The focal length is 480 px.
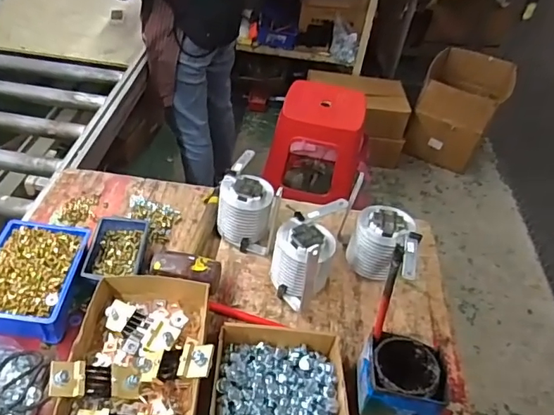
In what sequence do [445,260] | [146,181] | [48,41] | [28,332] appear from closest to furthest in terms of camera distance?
[28,332], [146,181], [48,41], [445,260]

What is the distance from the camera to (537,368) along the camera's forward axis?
174.6cm

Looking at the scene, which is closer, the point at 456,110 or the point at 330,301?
the point at 330,301

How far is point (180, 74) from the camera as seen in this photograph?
4.996ft

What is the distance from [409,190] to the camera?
2.386 metres

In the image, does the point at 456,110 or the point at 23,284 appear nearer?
the point at 23,284

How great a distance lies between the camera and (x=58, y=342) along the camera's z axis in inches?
27.87

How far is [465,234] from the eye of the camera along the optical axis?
7.258ft

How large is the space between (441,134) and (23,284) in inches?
83.36

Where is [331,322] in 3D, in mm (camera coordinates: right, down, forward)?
(89, 193, 818)

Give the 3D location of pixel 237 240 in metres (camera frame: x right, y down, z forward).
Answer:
(-0.076, 0.062, 0.901)

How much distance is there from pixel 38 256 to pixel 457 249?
1792 millimetres

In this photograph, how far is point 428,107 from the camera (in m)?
2.398

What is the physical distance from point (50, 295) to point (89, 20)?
3.979ft

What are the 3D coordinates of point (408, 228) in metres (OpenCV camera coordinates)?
(0.216, 0.037, 0.842)

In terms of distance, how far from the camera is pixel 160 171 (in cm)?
226.8

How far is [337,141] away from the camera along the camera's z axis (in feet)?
5.807

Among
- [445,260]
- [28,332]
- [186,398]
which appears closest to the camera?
[186,398]

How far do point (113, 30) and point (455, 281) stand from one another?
157.8cm

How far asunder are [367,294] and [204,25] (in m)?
0.989

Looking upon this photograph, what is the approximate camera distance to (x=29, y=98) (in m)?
1.332

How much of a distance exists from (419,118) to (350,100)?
0.759 metres

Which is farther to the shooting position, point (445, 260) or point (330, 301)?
point (445, 260)
